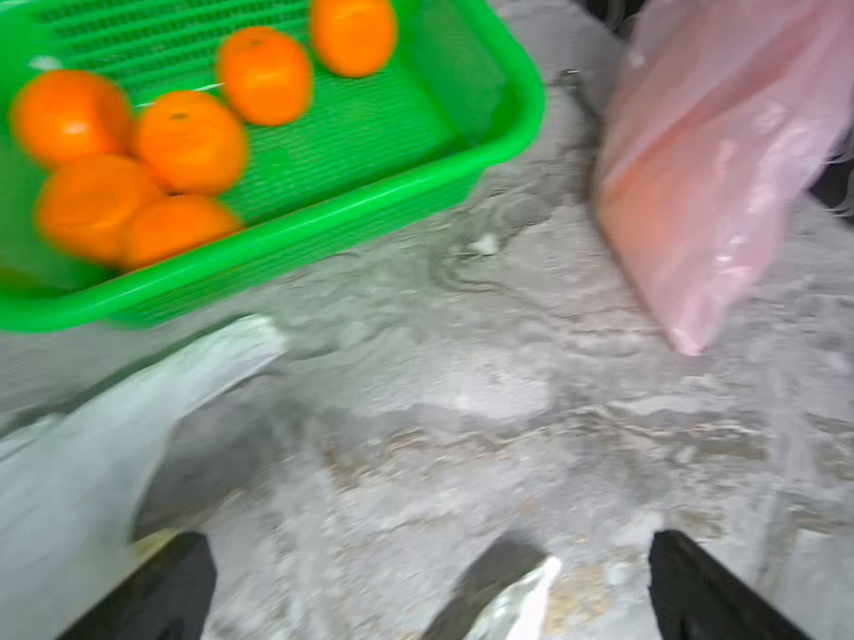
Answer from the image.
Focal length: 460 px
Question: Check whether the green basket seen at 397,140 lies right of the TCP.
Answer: no

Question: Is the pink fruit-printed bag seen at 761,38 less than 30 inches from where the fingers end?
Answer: yes

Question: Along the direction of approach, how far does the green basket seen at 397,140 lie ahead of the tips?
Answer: 37.5 centimeters from the fingertips.

